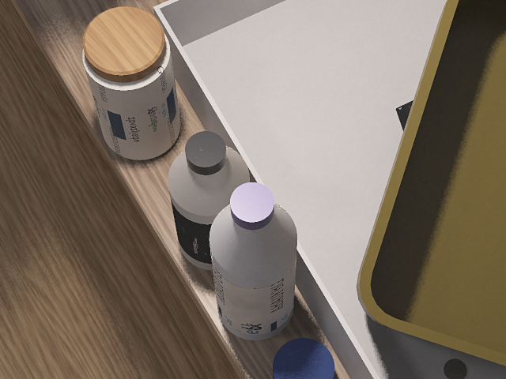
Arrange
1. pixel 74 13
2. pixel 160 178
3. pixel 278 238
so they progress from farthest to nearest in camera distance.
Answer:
pixel 74 13, pixel 160 178, pixel 278 238

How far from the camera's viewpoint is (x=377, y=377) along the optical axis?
84.1 cm

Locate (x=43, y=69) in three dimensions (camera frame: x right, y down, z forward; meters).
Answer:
(-0.333, -0.191, 1.801)

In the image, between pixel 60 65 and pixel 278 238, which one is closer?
pixel 278 238

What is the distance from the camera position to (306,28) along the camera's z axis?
1063 mm

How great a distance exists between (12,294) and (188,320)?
0.846ft

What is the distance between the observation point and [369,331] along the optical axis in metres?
0.93

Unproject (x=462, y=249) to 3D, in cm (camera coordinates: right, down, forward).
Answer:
(16.6, 4.7, 90.1)

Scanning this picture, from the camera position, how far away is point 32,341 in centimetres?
160.4

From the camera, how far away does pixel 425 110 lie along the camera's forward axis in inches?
35.99

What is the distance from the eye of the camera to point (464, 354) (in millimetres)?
923

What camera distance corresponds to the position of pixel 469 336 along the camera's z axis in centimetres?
89.3

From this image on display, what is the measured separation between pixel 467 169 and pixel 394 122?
12.7 centimetres

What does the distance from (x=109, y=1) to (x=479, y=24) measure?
1.189 ft

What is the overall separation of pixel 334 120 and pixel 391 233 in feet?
0.51

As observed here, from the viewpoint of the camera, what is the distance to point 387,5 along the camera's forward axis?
107.3 cm

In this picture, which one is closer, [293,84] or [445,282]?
[445,282]

